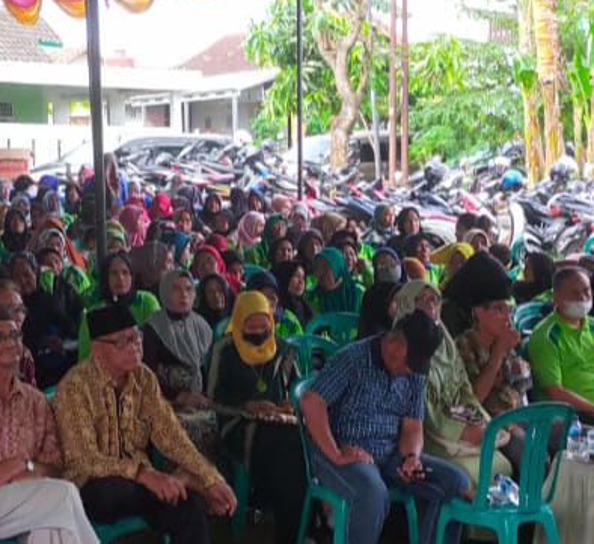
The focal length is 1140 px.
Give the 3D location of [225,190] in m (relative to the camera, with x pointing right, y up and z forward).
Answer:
(-1.16, 1.31, 18.29)

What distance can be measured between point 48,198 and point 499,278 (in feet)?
21.0

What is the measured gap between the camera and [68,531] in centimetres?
368

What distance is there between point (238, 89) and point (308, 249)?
963 inches

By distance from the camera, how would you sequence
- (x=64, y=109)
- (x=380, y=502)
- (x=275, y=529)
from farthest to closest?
(x=64, y=109), (x=275, y=529), (x=380, y=502)

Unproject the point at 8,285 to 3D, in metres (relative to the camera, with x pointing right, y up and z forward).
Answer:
(-1.08, -0.05, 4.18)

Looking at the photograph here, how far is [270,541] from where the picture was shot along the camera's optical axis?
508 cm

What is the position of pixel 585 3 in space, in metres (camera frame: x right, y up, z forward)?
(5.19, 4.84, 20.86)

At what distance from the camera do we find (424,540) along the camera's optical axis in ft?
15.2

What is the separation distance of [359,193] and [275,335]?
1169cm

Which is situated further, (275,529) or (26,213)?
(26,213)

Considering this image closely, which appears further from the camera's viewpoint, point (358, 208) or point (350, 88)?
point (350, 88)

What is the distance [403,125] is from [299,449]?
13838mm

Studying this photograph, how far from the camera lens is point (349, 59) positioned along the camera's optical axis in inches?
919

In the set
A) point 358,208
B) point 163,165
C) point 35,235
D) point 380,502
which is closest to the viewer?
point 380,502

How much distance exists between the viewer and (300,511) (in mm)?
4877

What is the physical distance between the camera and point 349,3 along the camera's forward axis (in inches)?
885

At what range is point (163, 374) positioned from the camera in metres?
5.33

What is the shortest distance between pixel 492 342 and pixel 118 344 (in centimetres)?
182

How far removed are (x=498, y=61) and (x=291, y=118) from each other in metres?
4.61

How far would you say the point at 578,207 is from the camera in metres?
13.8

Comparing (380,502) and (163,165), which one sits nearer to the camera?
(380,502)

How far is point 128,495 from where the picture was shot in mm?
3994
